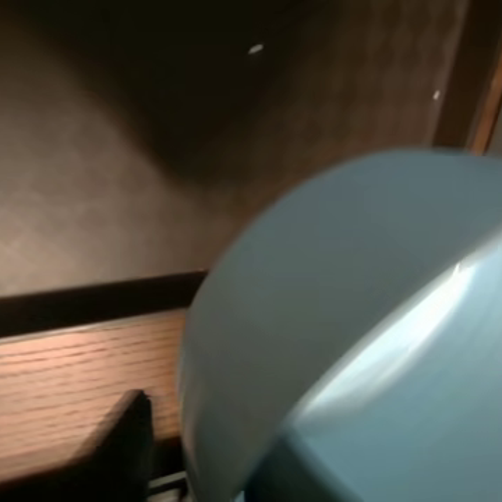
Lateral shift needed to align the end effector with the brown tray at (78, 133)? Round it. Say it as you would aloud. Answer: left four centimetres
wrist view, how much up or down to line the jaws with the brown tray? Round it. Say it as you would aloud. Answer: up four centimetres
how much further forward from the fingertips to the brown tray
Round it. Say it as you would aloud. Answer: eleven centimetres
